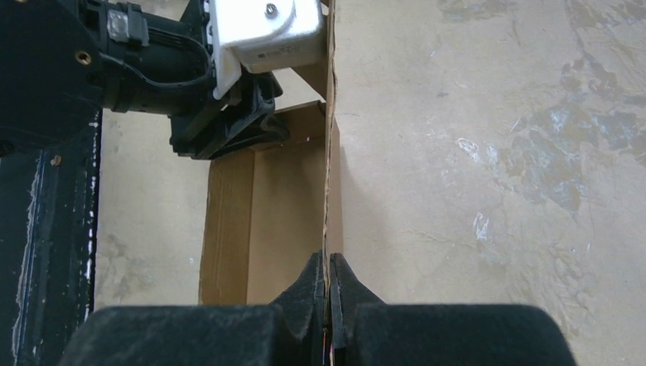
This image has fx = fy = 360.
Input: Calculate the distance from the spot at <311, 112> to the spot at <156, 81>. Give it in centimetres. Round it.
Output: approx. 14 cm
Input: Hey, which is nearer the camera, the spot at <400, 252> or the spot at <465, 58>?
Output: the spot at <400, 252>
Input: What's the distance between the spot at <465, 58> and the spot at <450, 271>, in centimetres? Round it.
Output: approx. 22 cm
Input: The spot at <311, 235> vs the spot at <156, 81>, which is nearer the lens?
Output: the spot at <156, 81>
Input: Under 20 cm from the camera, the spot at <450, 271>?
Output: no
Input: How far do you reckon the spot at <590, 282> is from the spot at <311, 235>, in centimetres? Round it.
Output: approx. 23 cm
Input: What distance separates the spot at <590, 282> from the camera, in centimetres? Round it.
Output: approx. 27 cm
